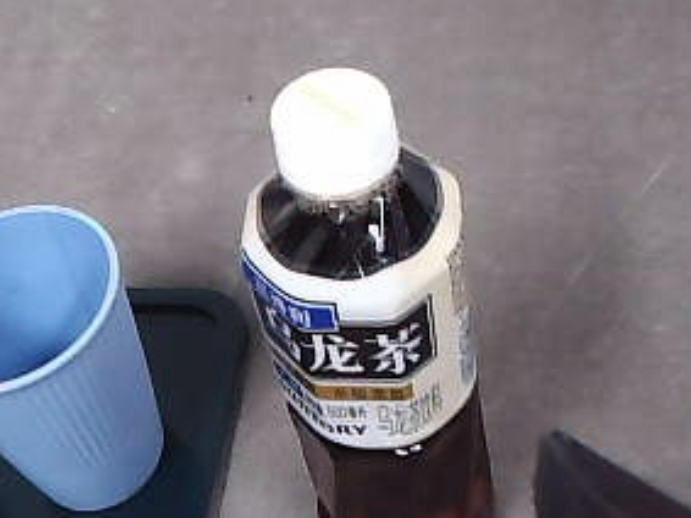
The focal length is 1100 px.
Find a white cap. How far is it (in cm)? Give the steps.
Pixel: (333, 120)
Edge pixels: (320, 69), (348, 196)
Size in pixels = √((348 - 320)² + (196 - 69)²) = 130 px
Real size ≈ 3.3 cm
Depth = focal length · real size / size in pixels = 1100 · 3.3 / 130 = 27.9 cm
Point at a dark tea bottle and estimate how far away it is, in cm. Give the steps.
Pixel: (355, 223)
Edge pixels: (268, 338), (472, 315)
Size in pixels = √((472 - 268)² + (338 - 315)²) = 205 px
Real size ≈ 5.6 cm
Depth = focal length · real size / size in pixels = 1100 · 5.6 / 205 = 30.0 cm
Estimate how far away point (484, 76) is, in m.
0.557
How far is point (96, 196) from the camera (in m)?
0.564
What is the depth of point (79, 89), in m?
0.625
